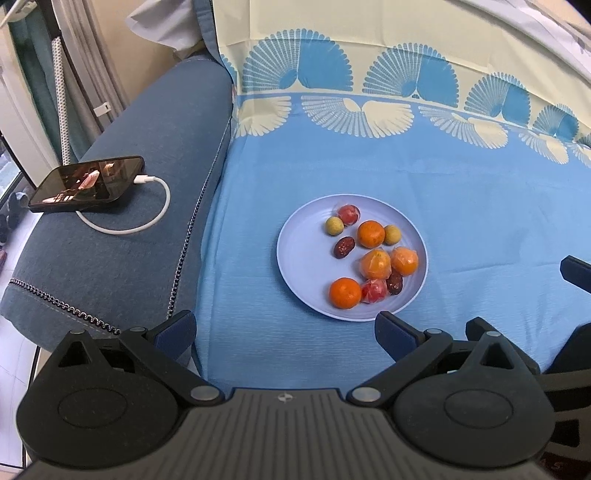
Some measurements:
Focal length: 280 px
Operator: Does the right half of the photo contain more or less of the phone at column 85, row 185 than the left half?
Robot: less
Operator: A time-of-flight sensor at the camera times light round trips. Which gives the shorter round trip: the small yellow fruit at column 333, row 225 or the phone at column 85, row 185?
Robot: the phone
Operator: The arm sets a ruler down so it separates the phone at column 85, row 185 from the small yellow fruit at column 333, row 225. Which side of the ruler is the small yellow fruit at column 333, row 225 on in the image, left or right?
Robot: right
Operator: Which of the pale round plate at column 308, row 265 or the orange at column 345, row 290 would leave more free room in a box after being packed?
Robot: the orange
